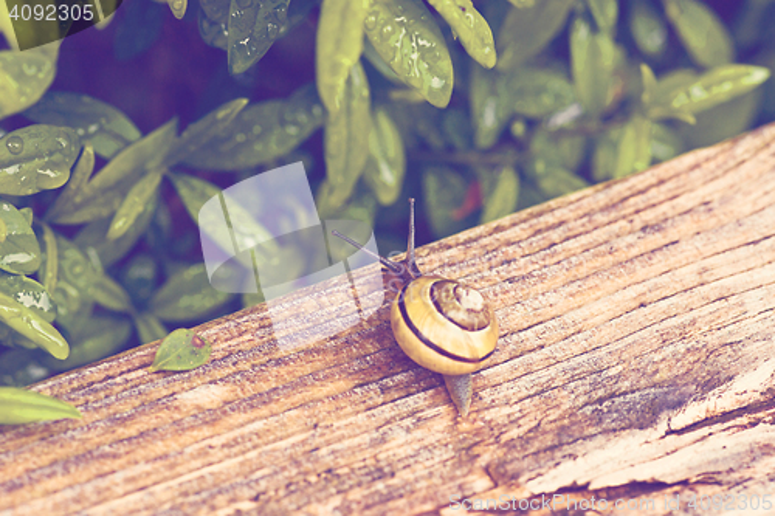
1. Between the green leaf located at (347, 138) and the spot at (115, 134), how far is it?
48 millimeters.
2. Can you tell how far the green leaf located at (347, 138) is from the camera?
135 millimeters.
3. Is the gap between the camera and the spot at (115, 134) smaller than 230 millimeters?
Yes.
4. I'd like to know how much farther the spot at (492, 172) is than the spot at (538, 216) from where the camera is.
34 millimeters.
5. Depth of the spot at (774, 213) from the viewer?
134 millimeters.
